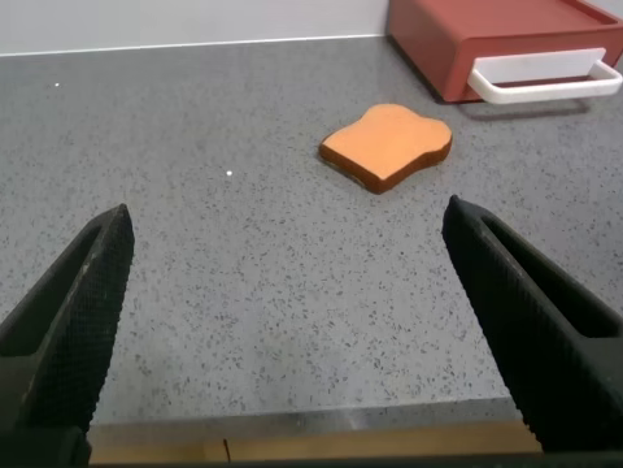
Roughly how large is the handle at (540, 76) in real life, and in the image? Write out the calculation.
Physical size ~ 16.8 cm
Endpoints: (467, 82), (615, 71)
Size in the image = sqrt((615 - 467)**2 + (82 - 71)**2) = 148 px
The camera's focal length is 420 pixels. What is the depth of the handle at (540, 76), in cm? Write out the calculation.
Distance from the camera = focal length * physical size / size in the image = 420 * 16.8 / 148 = 47.7 cm
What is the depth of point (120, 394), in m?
0.288
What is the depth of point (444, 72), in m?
0.516
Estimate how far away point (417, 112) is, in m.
0.547
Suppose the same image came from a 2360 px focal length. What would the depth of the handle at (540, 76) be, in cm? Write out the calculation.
Distance from the camera = focal length * physical size / size in the image = 2360 * 16.8 / 148 = 267.9 cm
